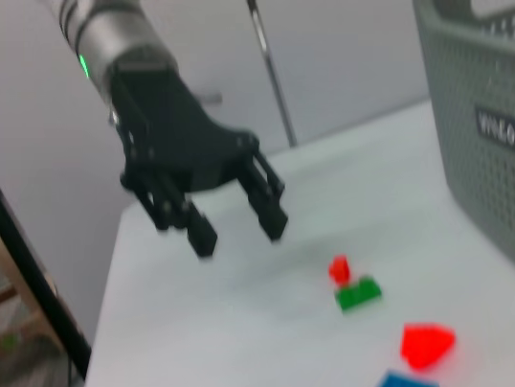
Input: In a 1x2 grid whose cells are indexed by increasing x, which cell contains the green block at (357, 294), column 1 or column 0?
Output: column 1
Input: In a per-half count of items, which half's total, left or right, does the small red block at (427, 342) add to?
Output: right
Input: Would tapping the small red block at (427, 342) from the left move it closer to the middle of the image?
Output: no
